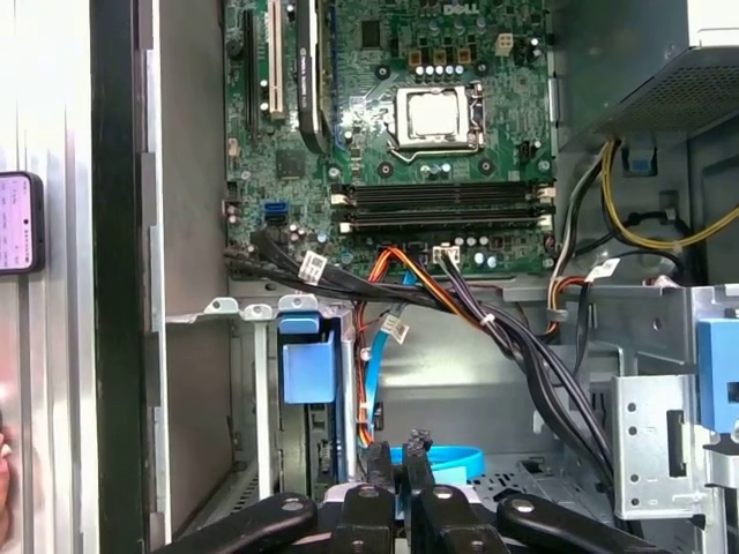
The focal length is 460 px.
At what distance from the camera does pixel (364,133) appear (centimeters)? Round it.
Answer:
34 cm from the camera.
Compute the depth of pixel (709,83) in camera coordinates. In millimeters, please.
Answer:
Looks like 236 mm.
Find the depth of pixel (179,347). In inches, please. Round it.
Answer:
About 10 in.
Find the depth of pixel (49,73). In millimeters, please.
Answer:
Around 365 mm.
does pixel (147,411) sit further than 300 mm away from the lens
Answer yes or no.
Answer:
No.
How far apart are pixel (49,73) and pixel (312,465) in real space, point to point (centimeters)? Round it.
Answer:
approx 38 cm
